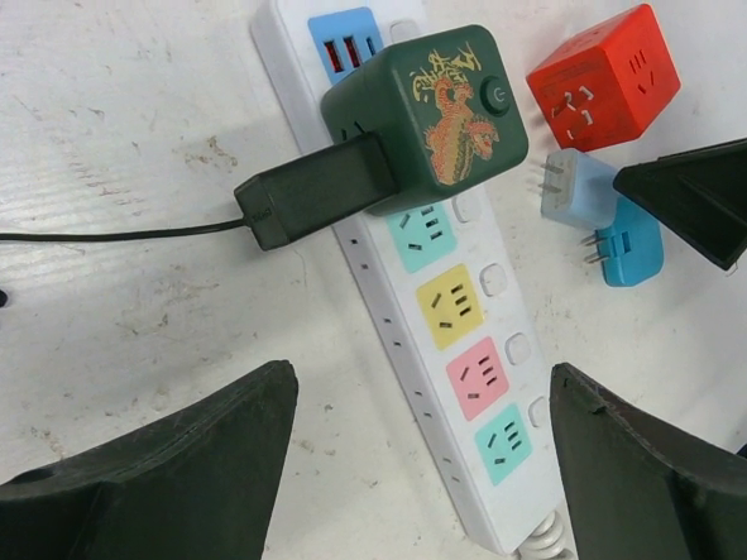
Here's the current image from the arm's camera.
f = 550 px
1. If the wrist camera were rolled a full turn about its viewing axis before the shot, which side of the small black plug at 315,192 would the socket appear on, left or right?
right
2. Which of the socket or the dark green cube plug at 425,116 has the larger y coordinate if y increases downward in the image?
the socket
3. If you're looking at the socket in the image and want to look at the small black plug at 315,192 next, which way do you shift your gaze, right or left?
left
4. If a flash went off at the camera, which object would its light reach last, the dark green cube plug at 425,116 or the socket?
the socket
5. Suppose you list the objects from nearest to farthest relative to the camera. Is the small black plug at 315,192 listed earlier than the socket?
yes
